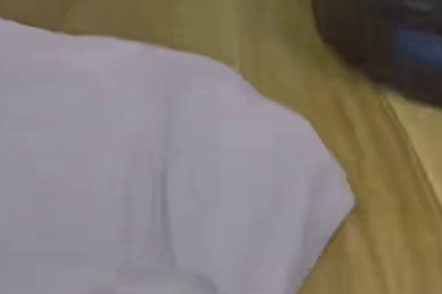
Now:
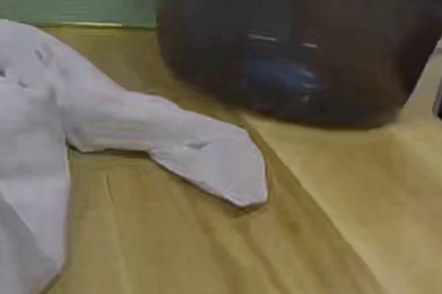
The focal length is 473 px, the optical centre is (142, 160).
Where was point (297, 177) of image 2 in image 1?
[423, 167]
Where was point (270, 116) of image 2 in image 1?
[413, 98]
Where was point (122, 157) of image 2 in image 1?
hidden
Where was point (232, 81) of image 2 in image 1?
[378, 60]
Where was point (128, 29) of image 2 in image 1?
out of view
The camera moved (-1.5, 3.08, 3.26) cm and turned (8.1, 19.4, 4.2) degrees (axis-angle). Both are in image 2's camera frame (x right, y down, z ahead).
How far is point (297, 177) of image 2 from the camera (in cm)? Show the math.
Same point in image 1: (423, 167)
Lens distortion: too large to triangulate
Depth by eye ≈ 33.7 cm
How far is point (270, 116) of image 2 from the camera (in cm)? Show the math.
Same point in image 1: (413, 98)
Lens distortion: too large to triangulate
Depth by eye ≈ 42.7 cm
